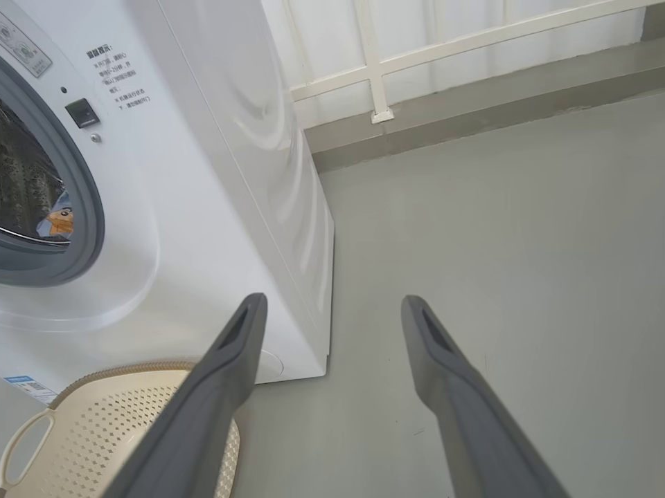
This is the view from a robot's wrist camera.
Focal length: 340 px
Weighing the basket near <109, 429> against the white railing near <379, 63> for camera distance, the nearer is the basket.
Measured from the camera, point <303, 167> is 62 cm away.
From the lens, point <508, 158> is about 84 cm away.
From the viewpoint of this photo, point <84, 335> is 46 cm away.
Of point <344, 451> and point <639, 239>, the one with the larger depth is point <639, 239>.
